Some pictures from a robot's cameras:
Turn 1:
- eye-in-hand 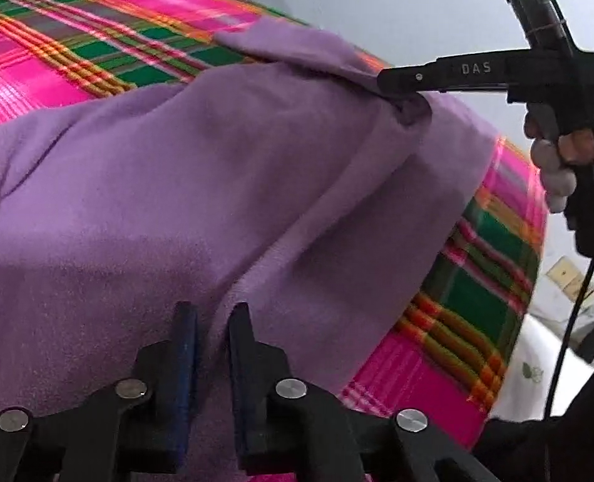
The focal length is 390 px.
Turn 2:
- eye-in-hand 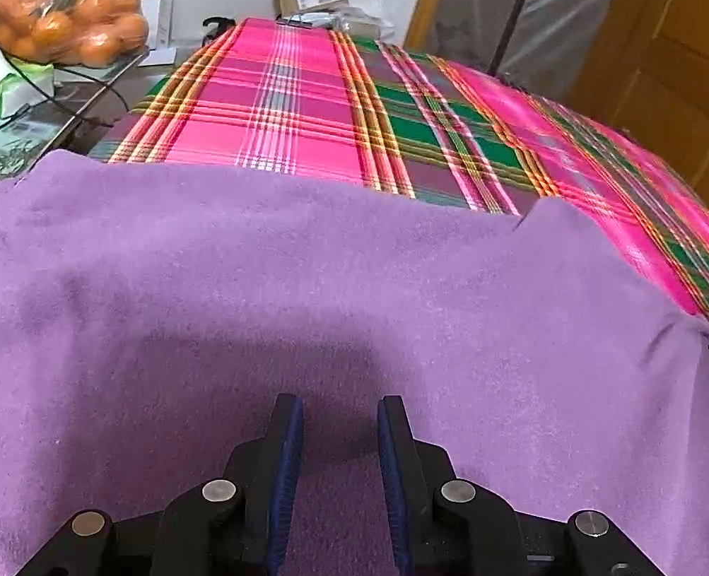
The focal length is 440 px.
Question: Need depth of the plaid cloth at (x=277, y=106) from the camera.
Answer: The depth is 292 mm.

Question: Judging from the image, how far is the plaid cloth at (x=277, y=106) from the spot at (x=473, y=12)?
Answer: It's about 1571 mm.

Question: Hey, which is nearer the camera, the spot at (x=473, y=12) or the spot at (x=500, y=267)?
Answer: the spot at (x=500, y=267)

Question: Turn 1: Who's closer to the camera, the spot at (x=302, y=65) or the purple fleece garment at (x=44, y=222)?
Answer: Looks like the purple fleece garment at (x=44, y=222).

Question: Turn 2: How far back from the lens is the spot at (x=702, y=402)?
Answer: The spot at (x=702, y=402) sits about 172 mm away.

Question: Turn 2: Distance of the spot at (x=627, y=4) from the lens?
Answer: 1238 mm, roughly.

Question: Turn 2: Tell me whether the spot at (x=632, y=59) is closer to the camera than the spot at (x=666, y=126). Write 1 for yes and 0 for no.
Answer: 0

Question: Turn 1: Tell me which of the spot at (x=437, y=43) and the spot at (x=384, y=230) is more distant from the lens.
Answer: My answer is the spot at (x=437, y=43).

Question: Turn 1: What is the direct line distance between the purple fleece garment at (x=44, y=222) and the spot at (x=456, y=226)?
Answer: ~231 mm

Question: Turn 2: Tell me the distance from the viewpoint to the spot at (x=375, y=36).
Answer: I'd say 1085 mm.

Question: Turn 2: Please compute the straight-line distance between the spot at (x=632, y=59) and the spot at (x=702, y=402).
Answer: I get 1641 mm.

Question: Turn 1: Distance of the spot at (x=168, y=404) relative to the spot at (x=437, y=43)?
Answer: Around 1080 mm, point to point.

